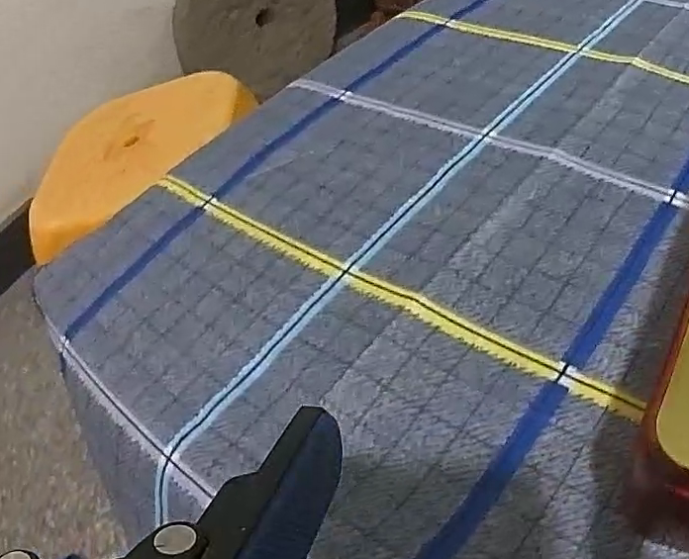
1. Can you tell how far point x=395, y=193 is from the camera?
0.291 m
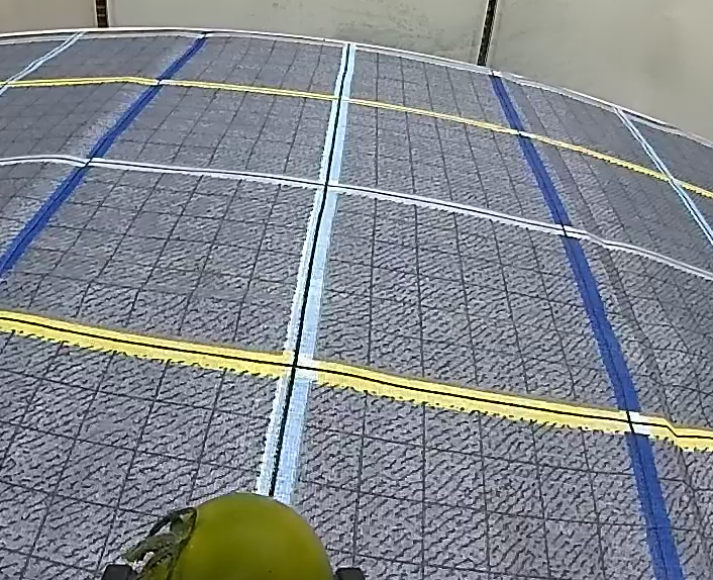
2. Can you tell how far point x=51, y=229 is from the camera?
0.209 m
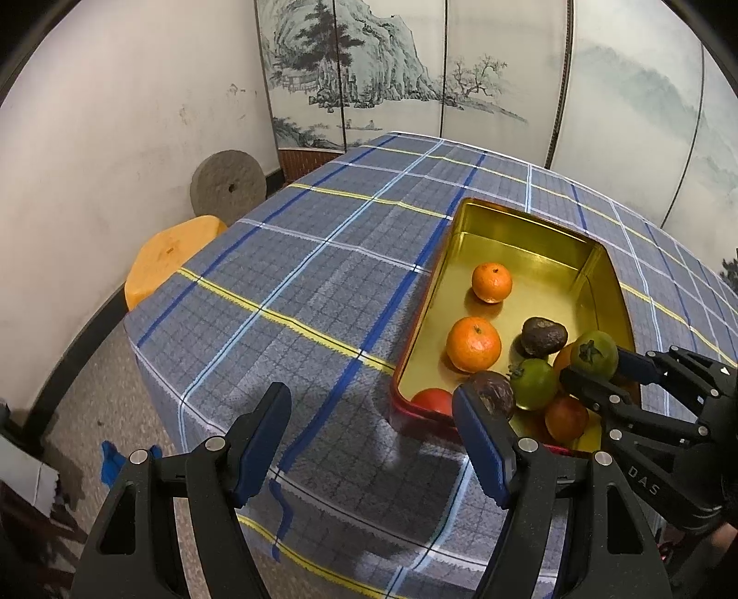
3. Can you tell how far point x=332, y=497 is from the camera?
0.142 m
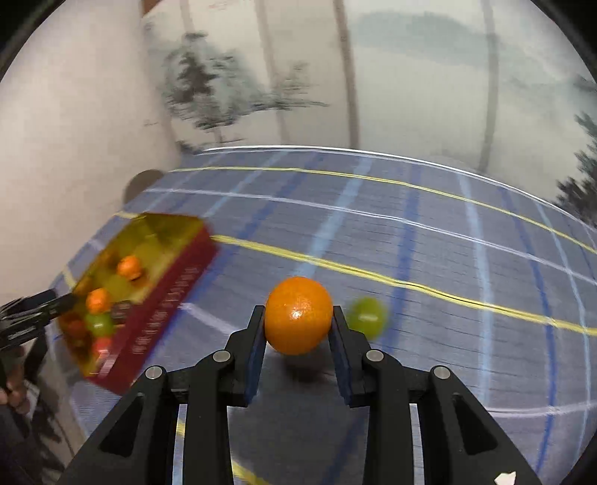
4. Can you tell how far point x=452, y=87 is from the camera?
0.445 m
